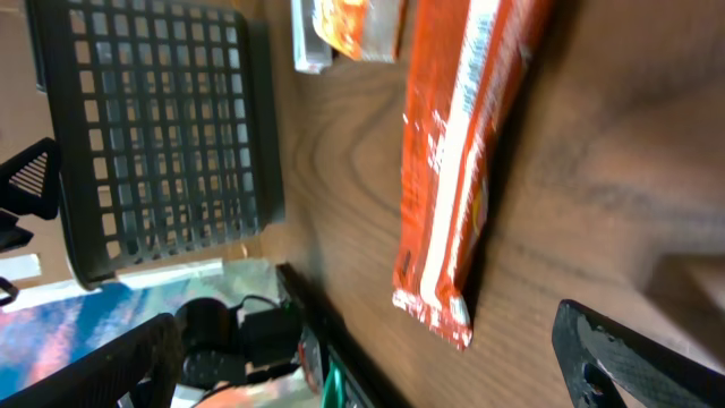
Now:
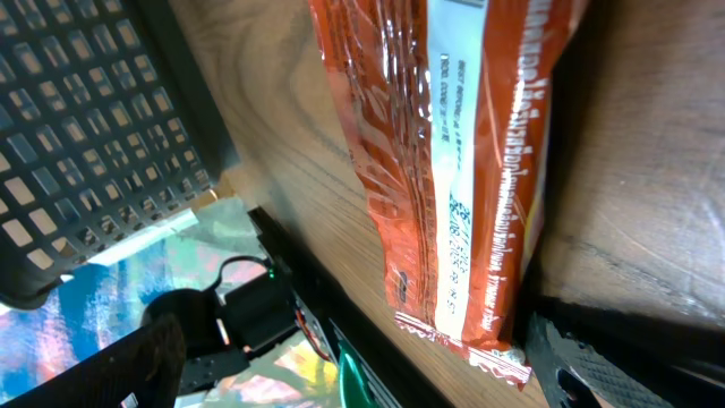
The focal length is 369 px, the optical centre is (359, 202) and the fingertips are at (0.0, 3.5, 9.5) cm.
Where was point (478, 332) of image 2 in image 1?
[445, 280]
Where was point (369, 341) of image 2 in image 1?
[358, 365]
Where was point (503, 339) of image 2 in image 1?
[457, 287]
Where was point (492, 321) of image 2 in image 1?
[454, 268]
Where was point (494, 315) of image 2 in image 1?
[455, 263]
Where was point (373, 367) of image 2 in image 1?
[356, 379]
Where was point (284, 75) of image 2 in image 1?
[350, 148]
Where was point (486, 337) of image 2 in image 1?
[448, 285]
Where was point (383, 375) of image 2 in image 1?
[364, 385]
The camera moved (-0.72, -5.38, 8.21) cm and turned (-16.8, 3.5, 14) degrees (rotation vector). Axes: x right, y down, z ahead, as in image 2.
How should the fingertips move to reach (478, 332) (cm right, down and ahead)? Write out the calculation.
In image 1: (445, 280)
Lens distortion: small
Corrected for the turn = (445, 280) rotated by (16.8, -3.5, -14) degrees = (424, 152)
Disparity in y = 152 - 332 = -180 px
Pixels from centre = 152 - 202 = -50 px
Depth = (focal length * move down - pixels from centre * move ahead) / disparity = (369 * (-5.38) - (-50) * 8.21) / (-180) = (-1985.22 - (-410.5)) / (-180) = -1574.72 / (-180) = 8.7 cm
Right of the camera = (x - centre x) * depth / focal length = (478 - 359) * 8.7 / 369 = 2.8 cm
Down from the camera = (y - centre y) * depth / focal length = (332 - 202) * 8.7 / 369 = 3.1 cm
From the fingertips = (right, down, depth) - fingertips = (2.8, 3.1, 8.7) - (0.0, 3.5, 9.5) = (2.8, -0.4, -0.8) cm
Would the fingertips close on that exact spot? maybe
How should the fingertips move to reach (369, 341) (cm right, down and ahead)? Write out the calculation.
In image 1: (358, 365)
Lens distortion: small
Corrected for the turn = (358, 365) rotated by (16.8, -3.5, -14) degrees = (360, 247)
Disparity in y = 247 - 341 = -94 px
Pixels from centre = 247 - 202 = 45 px
Depth = (focal length * move down - pixels from centre * move ahead) / disparity = (369 * (-5.38) - 45 * 8.21) / (-94) = (-1985.22 - 369.45) / (-94) = -2354.67 / (-94) = 25.0 cm
Right of the camera = (x - centre x) * depth / focal length = (369 - 359) * 25.0 / 369 = 0.7 cm
Down from the camera = (y - centre y) * depth / focal length = (341 - 202) * 25.0 / 369 = 9.4 cm
From the fingertips = (right, down, depth) - fingertips = (0.7, 9.4, 25.0) - (0.0, 3.5, 9.5) = (0.7, 5.9, 15.5) cm
Would the fingertips close on that exact spot? no
